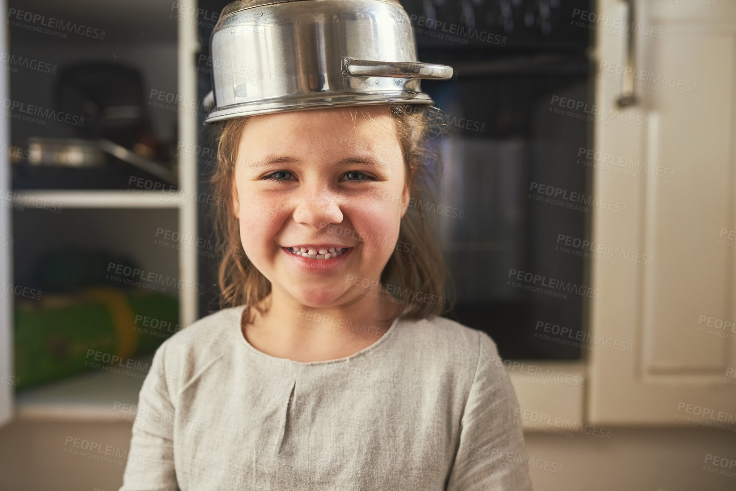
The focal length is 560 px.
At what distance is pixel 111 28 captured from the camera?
1221 millimetres

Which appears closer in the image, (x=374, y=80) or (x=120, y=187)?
(x=374, y=80)

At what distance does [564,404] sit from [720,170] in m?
0.51

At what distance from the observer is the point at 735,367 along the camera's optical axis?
3.41 ft

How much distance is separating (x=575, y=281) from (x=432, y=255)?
0.48m

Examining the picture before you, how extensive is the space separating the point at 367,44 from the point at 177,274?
3.47 feet

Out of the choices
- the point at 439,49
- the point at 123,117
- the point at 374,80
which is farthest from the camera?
the point at 123,117

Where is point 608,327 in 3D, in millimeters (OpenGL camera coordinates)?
(440, -150, -1025)

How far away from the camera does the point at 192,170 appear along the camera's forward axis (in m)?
0.99

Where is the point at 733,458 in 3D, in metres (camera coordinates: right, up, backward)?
(0.73, -0.42, -1.12)

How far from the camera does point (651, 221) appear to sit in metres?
1.02

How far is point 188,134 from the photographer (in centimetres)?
97

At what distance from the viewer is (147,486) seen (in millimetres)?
551

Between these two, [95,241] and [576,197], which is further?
[95,241]

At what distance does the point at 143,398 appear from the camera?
58 centimetres

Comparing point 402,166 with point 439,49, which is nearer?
point 402,166

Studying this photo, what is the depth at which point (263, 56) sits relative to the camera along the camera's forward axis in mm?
440

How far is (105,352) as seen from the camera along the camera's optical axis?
1171mm

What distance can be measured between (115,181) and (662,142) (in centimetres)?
101

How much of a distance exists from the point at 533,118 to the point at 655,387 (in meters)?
0.55

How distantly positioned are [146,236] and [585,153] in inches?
39.3

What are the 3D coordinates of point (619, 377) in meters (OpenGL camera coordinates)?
(0.47, -0.24, -1.04)

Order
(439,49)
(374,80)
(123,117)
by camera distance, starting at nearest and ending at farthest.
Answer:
(374,80), (439,49), (123,117)
